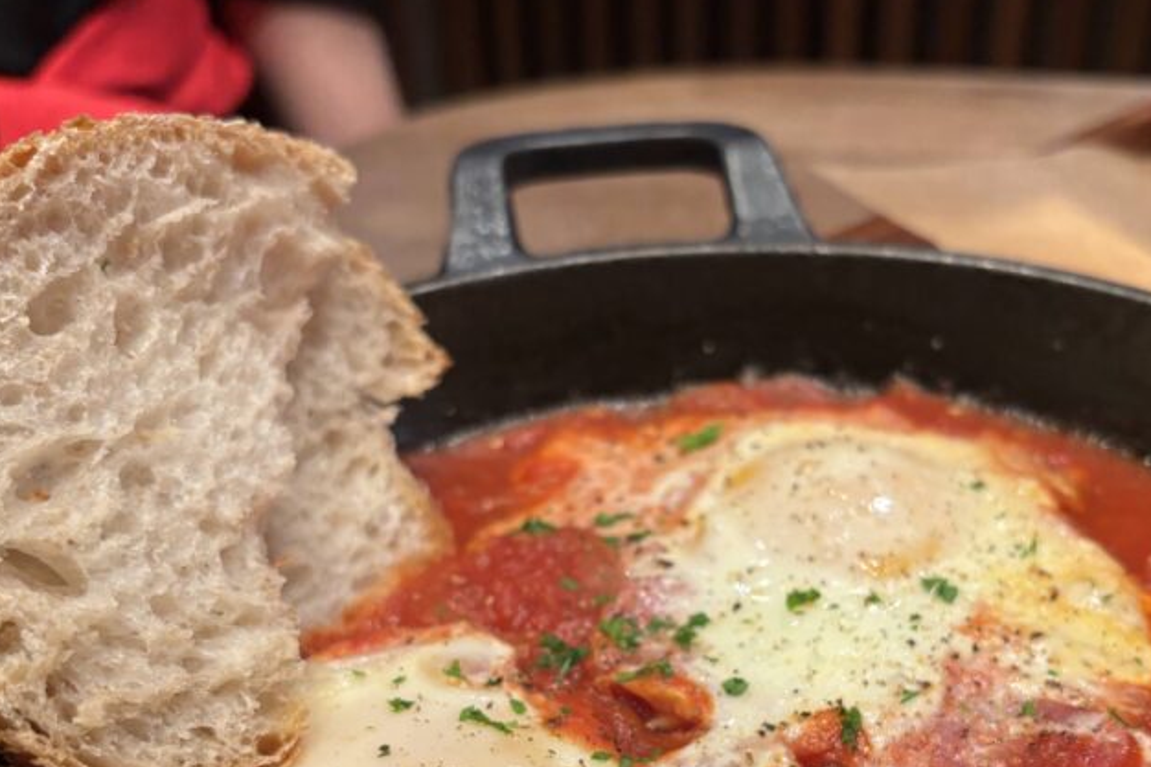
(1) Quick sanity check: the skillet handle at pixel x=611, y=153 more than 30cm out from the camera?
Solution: Yes.
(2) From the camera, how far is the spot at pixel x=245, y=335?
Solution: Looks like 44cm.
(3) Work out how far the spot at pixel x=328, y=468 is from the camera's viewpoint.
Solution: 46cm or so.
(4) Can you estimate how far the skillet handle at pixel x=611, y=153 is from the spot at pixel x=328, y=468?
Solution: roughly 10cm
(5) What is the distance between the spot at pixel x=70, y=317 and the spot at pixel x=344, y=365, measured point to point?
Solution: Approximately 7cm.
